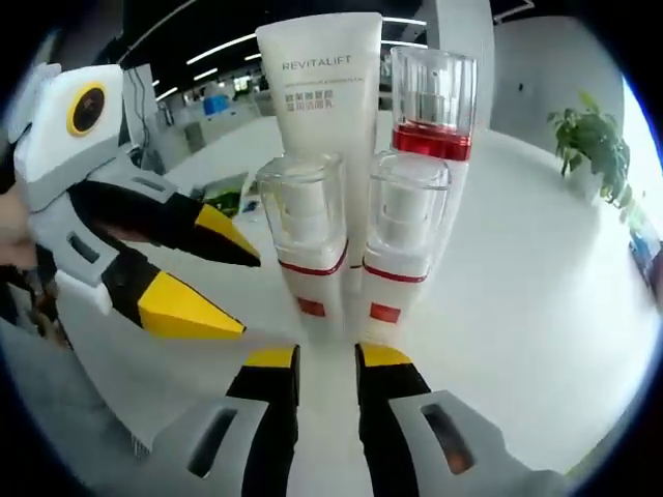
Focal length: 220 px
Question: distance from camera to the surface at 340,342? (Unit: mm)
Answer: About 146mm.

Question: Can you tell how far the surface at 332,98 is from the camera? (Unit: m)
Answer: About 0.084m.

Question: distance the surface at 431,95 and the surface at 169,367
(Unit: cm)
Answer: About 24.9cm.

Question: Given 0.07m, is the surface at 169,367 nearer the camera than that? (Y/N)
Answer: N.

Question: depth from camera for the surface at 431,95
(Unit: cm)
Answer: About 6.9cm.

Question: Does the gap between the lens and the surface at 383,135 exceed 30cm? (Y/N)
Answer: Y.

